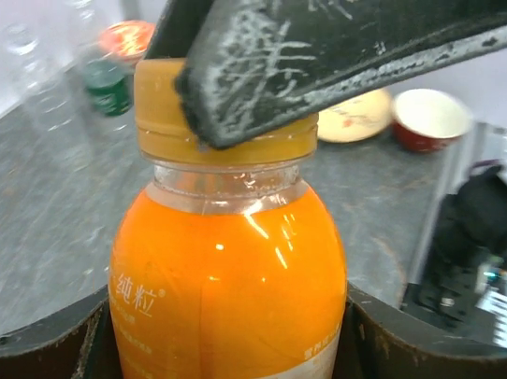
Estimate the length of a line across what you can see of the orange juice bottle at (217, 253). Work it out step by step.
True size ≈ 5.9 cm
Edges: (111, 253), (343, 253)
Size in pixels = 343 - 111 = 232 px
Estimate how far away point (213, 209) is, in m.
0.08
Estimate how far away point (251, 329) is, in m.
0.08
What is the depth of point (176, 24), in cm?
8.9
